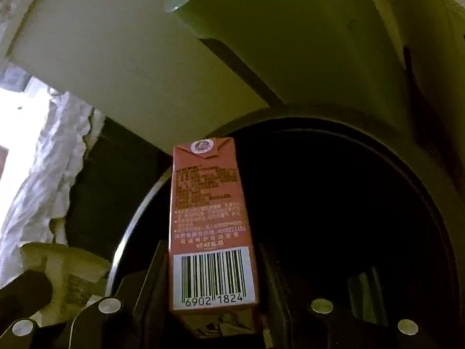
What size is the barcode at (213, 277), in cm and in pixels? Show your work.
Real span ~ 2.8 cm
Edges: (173, 281), (251, 274)
Span in pixels = sqrt((251 - 173)**2 + (281 - 274)**2) = 78 px
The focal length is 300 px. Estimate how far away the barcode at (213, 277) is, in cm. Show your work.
Depth = focal length * real span / span in pixels = 300 * 2.8 / 78 = 10.8 cm
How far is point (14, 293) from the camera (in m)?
0.109
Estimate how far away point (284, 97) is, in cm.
30.4
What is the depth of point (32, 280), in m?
0.112
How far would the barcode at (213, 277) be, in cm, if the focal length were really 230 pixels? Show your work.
Depth = focal length * real span / span in pixels = 230 * 2.8 / 78 = 8.3 cm
